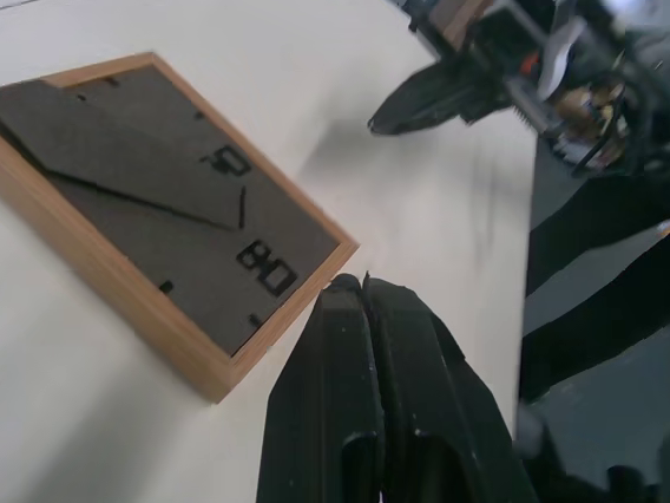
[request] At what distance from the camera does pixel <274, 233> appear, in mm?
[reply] 224 millimetres.
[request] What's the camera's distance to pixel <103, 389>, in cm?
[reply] 16.8 centimetres.
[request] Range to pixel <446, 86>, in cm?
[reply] 25.1 centimetres.
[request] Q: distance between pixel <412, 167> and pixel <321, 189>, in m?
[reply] 0.098 metres.
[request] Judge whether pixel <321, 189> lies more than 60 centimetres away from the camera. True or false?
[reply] False.
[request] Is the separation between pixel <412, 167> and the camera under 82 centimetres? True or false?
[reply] True.
